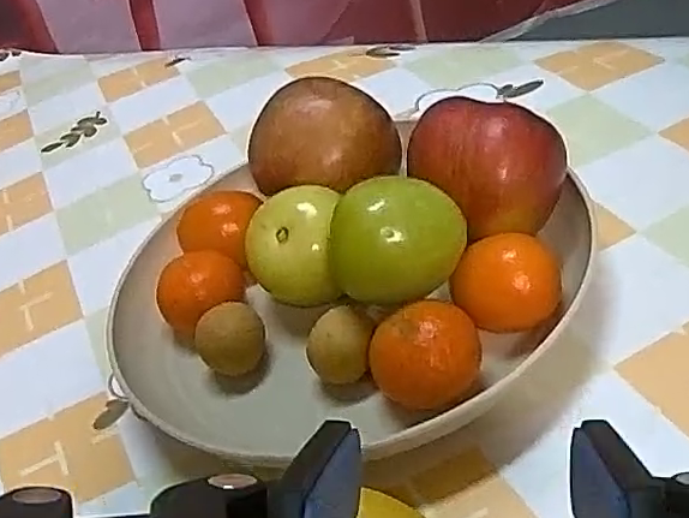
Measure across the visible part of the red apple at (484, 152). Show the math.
Real size: about 6.2 cm
Edge pixels: (437, 102), (546, 219)
Apparent size = sqrt((546 - 437)^2 + (219 - 102)^2) = 160 px
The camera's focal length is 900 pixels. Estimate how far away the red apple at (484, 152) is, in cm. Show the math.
Distance = focal length * real size / apparent size = 900 * 6.2 / 160 = 34.9 cm
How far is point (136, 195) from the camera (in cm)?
46.4
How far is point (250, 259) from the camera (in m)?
0.34
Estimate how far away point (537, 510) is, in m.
0.27
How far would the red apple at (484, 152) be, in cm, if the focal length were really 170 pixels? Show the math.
Distance = focal length * real size / apparent size = 170 * 6.2 / 160 = 6.6 cm
